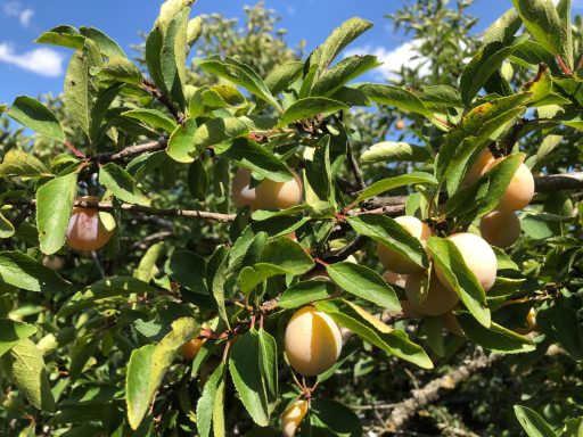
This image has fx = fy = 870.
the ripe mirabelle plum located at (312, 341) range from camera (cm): 37
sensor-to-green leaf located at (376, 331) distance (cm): 35
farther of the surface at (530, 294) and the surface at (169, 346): surface at (530, 294)
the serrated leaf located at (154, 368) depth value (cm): 32
